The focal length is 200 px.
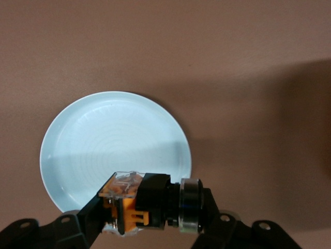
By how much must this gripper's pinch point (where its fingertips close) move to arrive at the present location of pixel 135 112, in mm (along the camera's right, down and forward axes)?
(-30, -80, 87)

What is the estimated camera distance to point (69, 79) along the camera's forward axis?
0.245m

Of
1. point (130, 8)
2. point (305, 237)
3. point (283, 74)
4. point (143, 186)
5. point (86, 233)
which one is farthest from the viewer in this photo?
point (305, 237)

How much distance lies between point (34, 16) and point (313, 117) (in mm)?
381

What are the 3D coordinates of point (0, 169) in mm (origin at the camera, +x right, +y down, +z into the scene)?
(-217, 56, 259)

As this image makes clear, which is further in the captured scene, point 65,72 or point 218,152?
point 218,152

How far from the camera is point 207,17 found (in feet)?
0.803

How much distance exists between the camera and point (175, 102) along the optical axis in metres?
0.261

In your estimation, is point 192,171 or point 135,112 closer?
point 135,112

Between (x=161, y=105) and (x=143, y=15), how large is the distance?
0.361 ft

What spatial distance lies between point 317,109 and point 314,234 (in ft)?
0.655

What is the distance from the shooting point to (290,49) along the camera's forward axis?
26.0 centimetres

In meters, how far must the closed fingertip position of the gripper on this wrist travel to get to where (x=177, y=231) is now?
0.163

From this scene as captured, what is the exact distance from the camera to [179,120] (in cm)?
26.6

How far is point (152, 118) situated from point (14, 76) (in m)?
0.174

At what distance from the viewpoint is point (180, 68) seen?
25.3cm

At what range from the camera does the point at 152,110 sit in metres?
0.247

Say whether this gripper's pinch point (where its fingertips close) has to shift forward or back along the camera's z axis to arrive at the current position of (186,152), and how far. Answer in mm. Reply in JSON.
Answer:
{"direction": "forward", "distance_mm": 92}

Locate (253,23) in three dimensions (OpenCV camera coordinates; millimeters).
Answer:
(108, -129, 250)

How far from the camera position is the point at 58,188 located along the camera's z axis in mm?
257

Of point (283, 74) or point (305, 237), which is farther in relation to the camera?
point (305, 237)

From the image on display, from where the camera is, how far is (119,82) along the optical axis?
0.251 metres

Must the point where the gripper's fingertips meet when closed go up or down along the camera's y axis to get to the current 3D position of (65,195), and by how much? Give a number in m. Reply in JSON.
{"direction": "down", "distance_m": 0.028}

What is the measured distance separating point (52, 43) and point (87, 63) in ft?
0.152

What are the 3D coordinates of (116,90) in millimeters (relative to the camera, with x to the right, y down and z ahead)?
(-64, -46, 252)

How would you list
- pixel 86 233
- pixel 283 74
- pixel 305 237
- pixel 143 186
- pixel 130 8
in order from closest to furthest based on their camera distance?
pixel 86 233
pixel 143 186
pixel 130 8
pixel 283 74
pixel 305 237

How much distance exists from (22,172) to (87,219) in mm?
206
